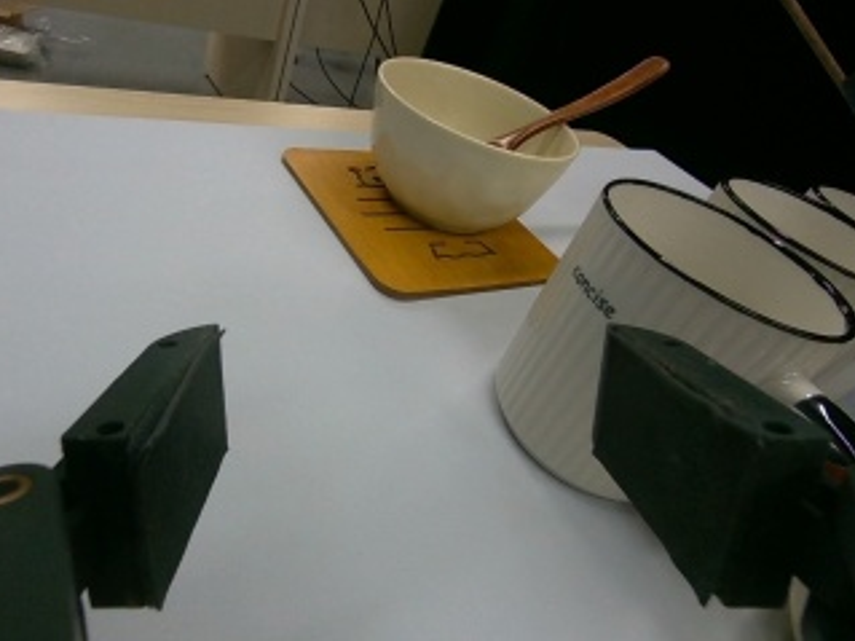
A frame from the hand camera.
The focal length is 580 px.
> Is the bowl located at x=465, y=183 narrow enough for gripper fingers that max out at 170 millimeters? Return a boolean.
true
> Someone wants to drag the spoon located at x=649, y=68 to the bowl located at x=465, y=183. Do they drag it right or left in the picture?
left
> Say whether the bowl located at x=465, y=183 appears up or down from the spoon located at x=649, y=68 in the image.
down
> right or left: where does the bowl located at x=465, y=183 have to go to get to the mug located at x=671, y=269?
right
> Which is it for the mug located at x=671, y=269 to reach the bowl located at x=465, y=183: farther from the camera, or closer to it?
farther
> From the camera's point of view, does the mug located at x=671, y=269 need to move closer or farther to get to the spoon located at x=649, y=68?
farther
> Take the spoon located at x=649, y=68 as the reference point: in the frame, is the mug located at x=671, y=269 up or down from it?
down
